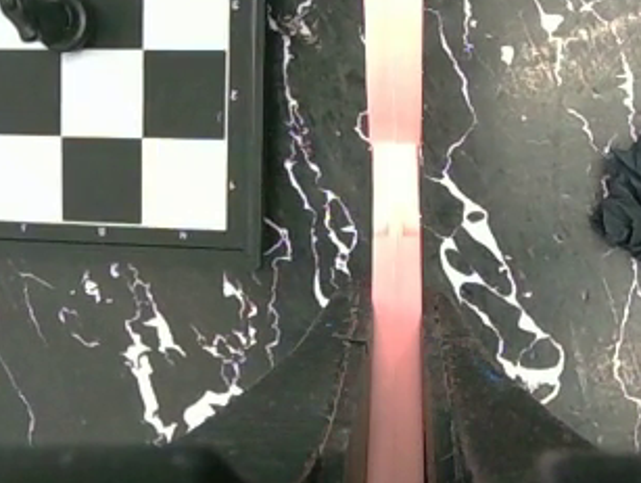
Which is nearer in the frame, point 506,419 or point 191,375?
point 506,419

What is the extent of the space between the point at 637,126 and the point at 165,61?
0.189 m

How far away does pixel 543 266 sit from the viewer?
321 mm

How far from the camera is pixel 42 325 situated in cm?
38.2

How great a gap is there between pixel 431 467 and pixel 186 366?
0.888 feet

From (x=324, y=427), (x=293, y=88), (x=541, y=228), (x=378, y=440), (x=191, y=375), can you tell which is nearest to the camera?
(x=324, y=427)

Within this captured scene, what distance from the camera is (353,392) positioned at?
9.9cm

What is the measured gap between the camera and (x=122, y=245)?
1.130ft

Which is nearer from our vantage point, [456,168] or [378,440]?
[378,440]

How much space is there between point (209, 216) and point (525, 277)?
12.9cm

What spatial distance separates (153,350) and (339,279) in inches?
3.54

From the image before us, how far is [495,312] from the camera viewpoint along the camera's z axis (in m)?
0.328

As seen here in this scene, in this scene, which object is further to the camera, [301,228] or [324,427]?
[301,228]

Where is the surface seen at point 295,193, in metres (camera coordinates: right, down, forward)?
(-0.010, -0.020, 0.345)

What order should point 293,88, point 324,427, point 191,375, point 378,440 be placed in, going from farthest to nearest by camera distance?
1. point 191,375
2. point 293,88
3. point 378,440
4. point 324,427

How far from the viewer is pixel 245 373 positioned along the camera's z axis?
35.9cm

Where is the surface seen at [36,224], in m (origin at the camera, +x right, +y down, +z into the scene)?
(-0.117, -0.007, 0.354)

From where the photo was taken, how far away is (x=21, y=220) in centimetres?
35.6

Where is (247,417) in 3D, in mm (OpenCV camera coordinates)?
(-7, 18, 88)

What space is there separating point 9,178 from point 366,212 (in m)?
0.150

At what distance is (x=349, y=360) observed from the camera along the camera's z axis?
0.347 ft

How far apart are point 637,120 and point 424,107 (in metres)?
0.084

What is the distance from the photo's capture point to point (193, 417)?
0.367 m
